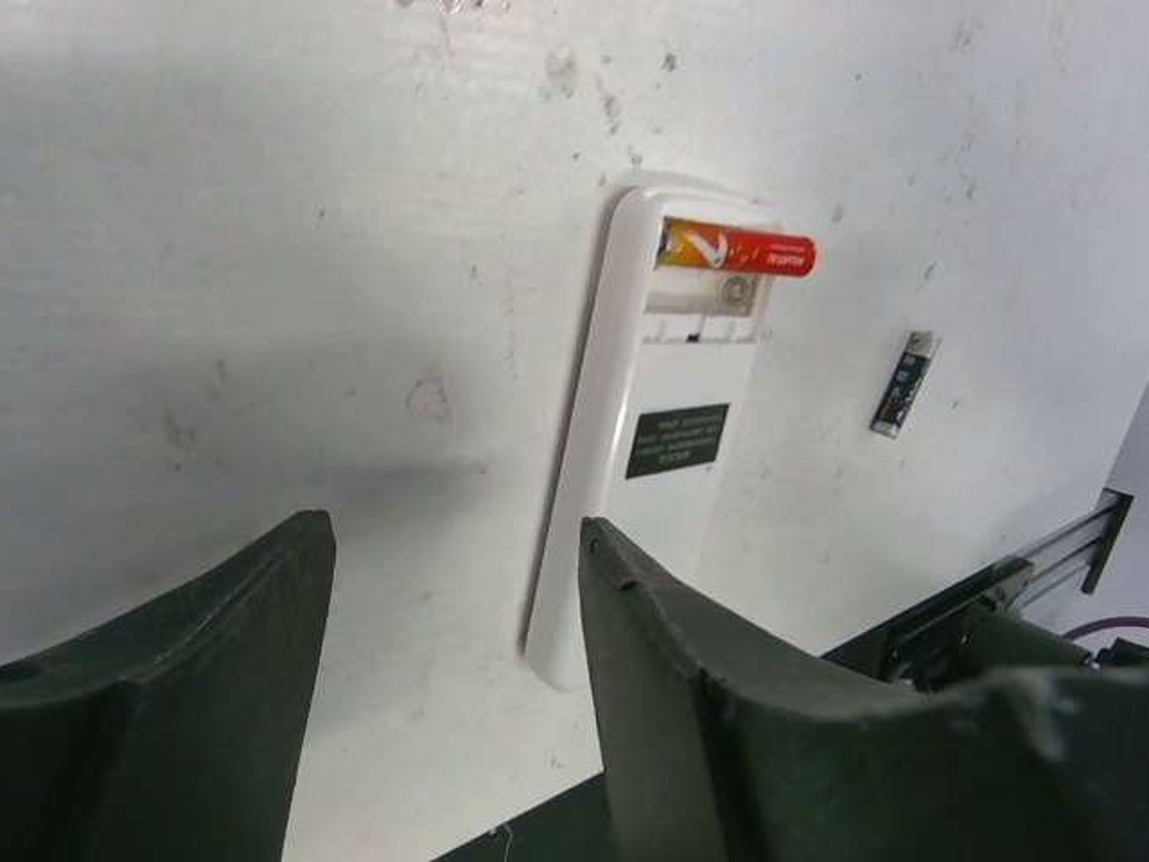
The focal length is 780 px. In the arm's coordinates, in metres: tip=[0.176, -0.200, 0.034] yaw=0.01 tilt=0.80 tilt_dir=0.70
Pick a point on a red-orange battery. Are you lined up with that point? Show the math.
Red-orange battery: pixel (710, 246)
Going straight down, the gripper lands at: (380, 479)
Offset right in the picture ≈ 0.080 m
Offset up in the picture ≈ 0.044 m
Picture right, in the arm's axes = (cos(yaw), sin(yaw)) = (cos(0.01), sin(0.01)) = (1.000, 0.010)
Picture up, in the arm's axes = (-sin(yaw), cos(yaw)) = (-0.010, 1.000)
Move = offset right × picture right + offset up × picture up = 0.080 × (1.000, 0.010) + 0.044 × (-0.010, 1.000) = (0.080, 0.045) m
Target = tip + move = (0.176, -0.200) + (0.080, 0.045) = (0.256, -0.155) m
Distance to move = √(0.080² + 0.045²) = 0.092 m
Lined up (within 0.02 m)? 0.092 ≥ 0.02, so no
